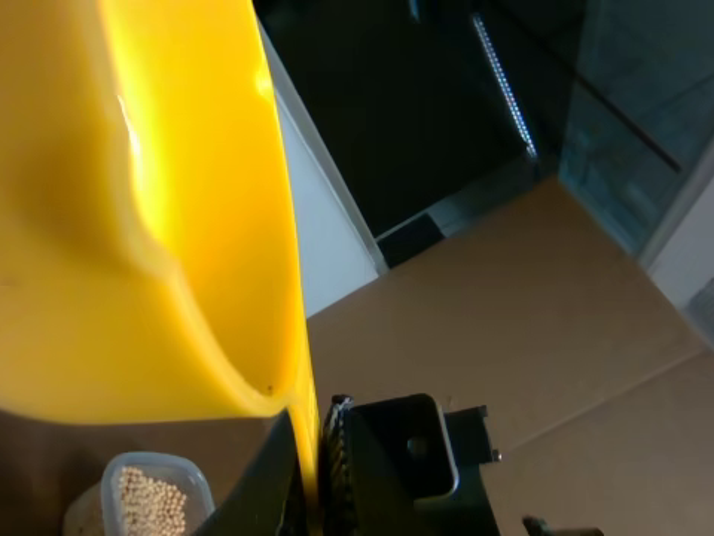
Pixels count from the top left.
| shallower of pixel x=338, y=311 and pixel x=650, y=158 | pixel x=338, y=311 |
| depth excess of pixel x=609, y=61 over pixel x=131, y=503 | 141.8 centimetres |
| spatial distance pixel x=131, y=503 to pixel x=322, y=280 | 60.9 centimetres |
| pixel x=322, y=280 z distance from camera | 98.9 centimetres |
| pixel x=564, y=346 depth value | 89.1 centimetres |
| lens-to-pixel x=12, y=451 distance | 40.6 centimetres |
| d(pixel x=564, y=346, pixel x=338, y=311) | 44.6 centimetres |
